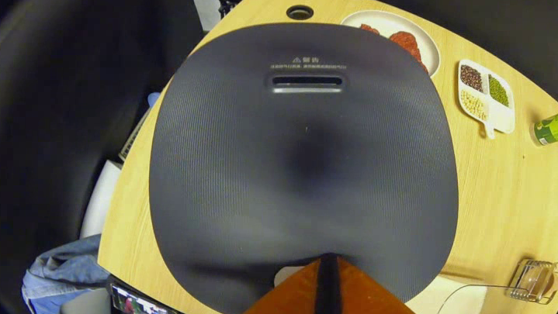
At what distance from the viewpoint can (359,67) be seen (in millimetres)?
156

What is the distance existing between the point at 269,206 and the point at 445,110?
397 millimetres

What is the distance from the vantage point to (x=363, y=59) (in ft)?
0.52

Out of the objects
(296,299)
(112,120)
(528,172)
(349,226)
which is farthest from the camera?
(112,120)

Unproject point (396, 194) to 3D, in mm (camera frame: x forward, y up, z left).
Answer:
(139, -26, -72)

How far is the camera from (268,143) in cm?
15.0

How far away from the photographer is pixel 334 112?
0.15m

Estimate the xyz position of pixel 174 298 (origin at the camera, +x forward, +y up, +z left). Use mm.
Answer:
(306, -243, 177)

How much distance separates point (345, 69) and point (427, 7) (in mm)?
502

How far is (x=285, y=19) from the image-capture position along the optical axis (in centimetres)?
43.8

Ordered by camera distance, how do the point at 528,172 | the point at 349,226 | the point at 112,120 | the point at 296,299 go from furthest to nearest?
the point at 112,120
the point at 528,172
the point at 349,226
the point at 296,299

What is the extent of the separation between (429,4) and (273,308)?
2.151 ft

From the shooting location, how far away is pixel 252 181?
5.73 inches

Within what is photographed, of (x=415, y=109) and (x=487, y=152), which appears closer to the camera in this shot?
(x=415, y=109)

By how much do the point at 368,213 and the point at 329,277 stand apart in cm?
5.1

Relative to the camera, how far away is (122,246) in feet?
1.10

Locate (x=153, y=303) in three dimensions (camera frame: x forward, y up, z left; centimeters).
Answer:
(29.7, -25.8, 21.8)

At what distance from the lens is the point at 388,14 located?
41.4 centimetres

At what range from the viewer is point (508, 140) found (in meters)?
0.34

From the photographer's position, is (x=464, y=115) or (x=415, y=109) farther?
(x=464, y=115)

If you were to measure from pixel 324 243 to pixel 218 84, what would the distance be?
0.14 m

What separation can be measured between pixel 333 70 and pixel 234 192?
4.33 inches

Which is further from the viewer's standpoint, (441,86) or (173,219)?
(441,86)
